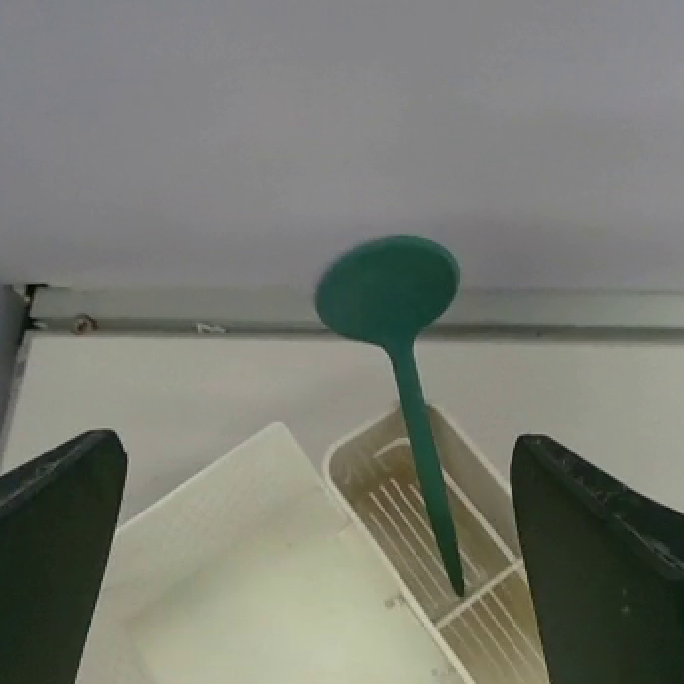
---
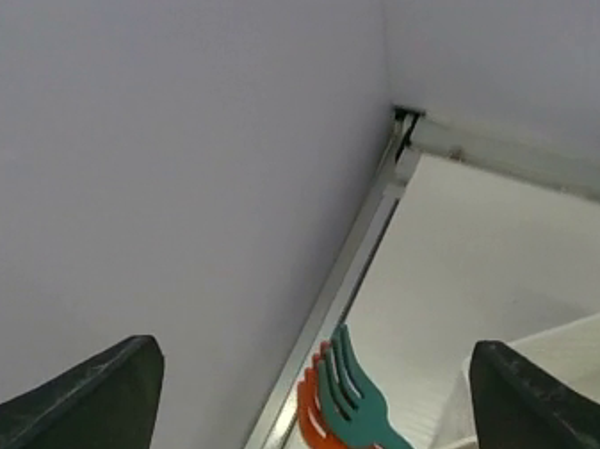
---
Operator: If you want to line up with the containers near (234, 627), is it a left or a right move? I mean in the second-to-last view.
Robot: Left, I think.
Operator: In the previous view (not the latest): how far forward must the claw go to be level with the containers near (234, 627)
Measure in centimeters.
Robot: 5.4 cm in the pointing direction.
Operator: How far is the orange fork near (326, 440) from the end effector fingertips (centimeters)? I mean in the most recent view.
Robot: 7.4 cm in a straight line.
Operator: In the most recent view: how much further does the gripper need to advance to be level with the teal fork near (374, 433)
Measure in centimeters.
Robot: Approx. 2.2 cm.
